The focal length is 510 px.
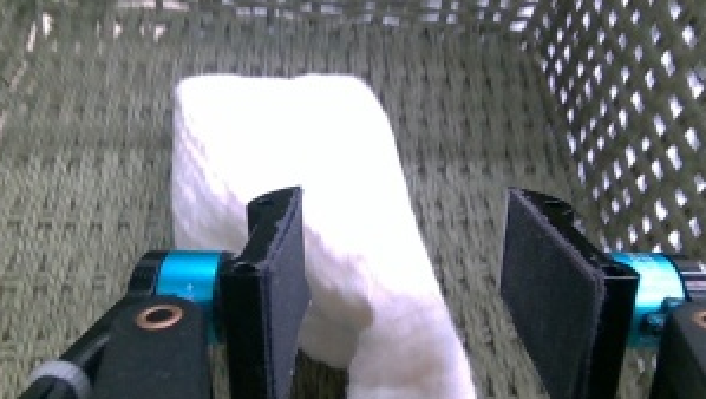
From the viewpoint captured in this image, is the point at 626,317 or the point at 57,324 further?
the point at 57,324

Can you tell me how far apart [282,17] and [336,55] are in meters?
0.035

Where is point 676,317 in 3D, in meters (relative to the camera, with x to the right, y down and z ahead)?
(0.043, 0.016, 0.068)

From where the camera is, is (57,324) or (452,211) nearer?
(57,324)

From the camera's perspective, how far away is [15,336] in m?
0.171

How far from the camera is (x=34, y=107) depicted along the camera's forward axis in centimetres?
21.8

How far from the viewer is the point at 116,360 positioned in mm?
60

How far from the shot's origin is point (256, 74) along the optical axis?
24.0 centimetres

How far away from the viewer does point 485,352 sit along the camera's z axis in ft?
0.614

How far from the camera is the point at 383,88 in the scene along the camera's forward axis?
0.246 m

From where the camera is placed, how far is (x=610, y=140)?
0.210 meters

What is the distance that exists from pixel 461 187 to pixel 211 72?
0.412 feet

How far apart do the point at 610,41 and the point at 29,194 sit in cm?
23.9

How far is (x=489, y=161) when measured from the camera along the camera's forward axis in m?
0.232

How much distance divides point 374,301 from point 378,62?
15.5cm

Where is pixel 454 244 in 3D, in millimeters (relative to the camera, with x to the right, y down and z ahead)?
(41, 18, 209)

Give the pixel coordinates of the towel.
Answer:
[327, 180]

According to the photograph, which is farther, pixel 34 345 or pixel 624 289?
pixel 34 345
